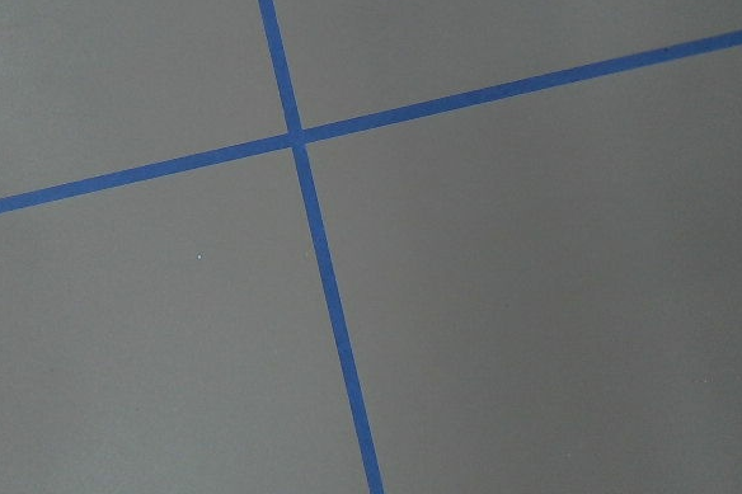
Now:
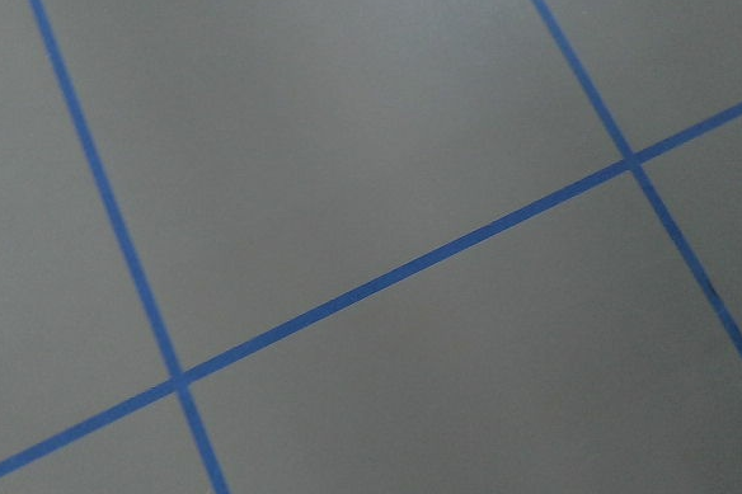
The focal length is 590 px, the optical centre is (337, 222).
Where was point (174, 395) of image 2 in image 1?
[290, 150]
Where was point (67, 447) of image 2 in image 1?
[173, 176]
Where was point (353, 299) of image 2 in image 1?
[501, 94]
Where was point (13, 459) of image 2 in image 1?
[116, 175]
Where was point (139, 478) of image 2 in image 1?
[240, 223]
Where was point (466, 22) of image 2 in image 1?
out of view
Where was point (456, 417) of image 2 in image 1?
[577, 241]
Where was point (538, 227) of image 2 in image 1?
[725, 64]
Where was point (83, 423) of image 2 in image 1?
[192, 156]
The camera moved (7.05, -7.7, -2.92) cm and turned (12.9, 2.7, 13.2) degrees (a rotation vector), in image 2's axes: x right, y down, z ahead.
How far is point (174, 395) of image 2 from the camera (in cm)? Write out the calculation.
In image 1: (290, 150)
Lens distortion: small
With the camera's turn undone = (290, 150) rotated by (-12.9, -2.7, -13.2) degrees = (262, 298)
Parallax in y = 298 - 395 = -97 px
Pixels from centre = 298 - 222 = 76 px
Depth = (focal length * move down - pixels from centre * move ahead) / parallax = (590 * (-7.7) - 76 * (-2.92)) / (-97) = (-4543 - (-221.92)) / (-97) = -4321.08 / (-97) = 44.5 cm
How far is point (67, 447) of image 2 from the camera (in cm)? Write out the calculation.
In image 1: (173, 176)
Lens distortion: small
With the camera's turn undone = (173, 176) rotated by (-12.9, -2.7, -13.2) degrees = (149, 352)
Parallax in y = 352 - 447 = -95 px
Pixels from centre = 352 - 222 = 130 px
Depth = (focal length * move down - pixels from centre * move ahead) / parallax = (590 * (-7.7) - 130 * (-2.92)) / (-95) = (-4543 - (-379.6)) / (-95) = -4163.4 / (-95) = 43.8 cm
